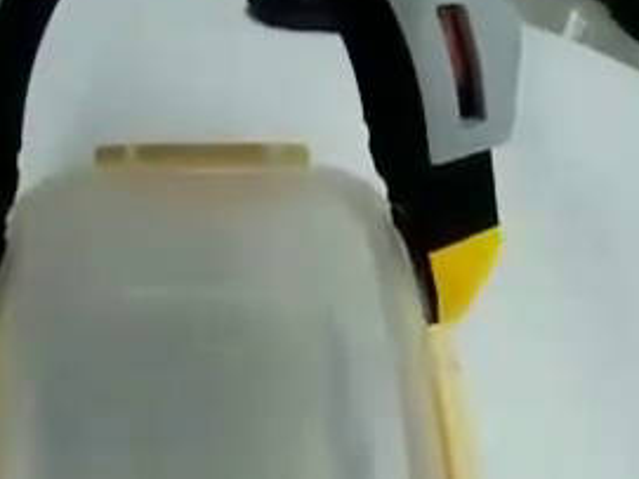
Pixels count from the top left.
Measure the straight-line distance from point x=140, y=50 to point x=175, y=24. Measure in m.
0.044m.
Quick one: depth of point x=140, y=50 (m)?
0.301m.
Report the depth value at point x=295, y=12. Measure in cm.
34.0cm.
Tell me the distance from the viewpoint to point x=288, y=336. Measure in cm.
16.6cm.
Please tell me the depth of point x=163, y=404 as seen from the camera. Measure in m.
0.144m.
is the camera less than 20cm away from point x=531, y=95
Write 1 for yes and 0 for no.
0
